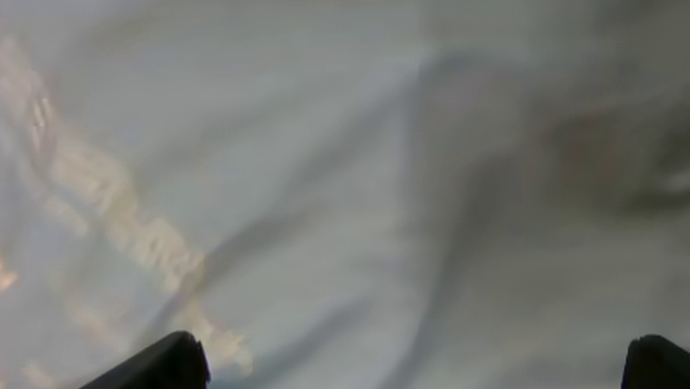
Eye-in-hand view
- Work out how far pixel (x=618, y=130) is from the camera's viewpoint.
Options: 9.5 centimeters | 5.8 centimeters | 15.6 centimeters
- 15.6 centimeters
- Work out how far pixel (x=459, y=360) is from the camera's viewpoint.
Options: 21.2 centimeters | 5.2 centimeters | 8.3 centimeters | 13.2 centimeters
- 21.2 centimeters
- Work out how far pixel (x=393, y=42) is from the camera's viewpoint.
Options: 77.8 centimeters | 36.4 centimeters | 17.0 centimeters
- 17.0 centimeters
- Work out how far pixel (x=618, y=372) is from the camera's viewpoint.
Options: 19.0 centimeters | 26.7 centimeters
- 19.0 centimeters
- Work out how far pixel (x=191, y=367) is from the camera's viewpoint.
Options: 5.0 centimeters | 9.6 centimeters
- 9.6 centimeters
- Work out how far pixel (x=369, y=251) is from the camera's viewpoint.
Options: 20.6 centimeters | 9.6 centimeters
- 20.6 centimeters
